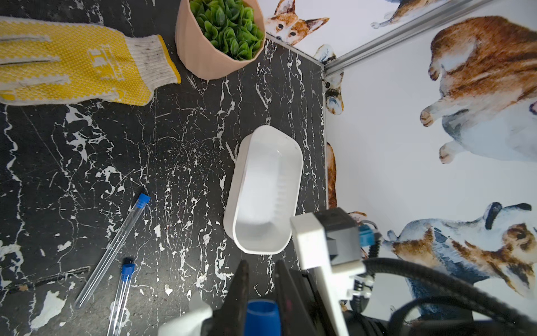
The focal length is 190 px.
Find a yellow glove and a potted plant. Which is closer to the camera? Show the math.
Yellow glove: pixel (64, 63), depth ~ 24.6 cm
Potted plant: pixel (221, 27), depth ~ 27.8 cm
Compare the depths: 24.6 < 27.8
Closer: yellow glove
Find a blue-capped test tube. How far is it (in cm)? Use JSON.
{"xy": [133, 216], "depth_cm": 29.5}
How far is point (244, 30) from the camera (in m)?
0.289
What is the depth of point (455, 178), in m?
0.473
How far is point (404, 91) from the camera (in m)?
0.550
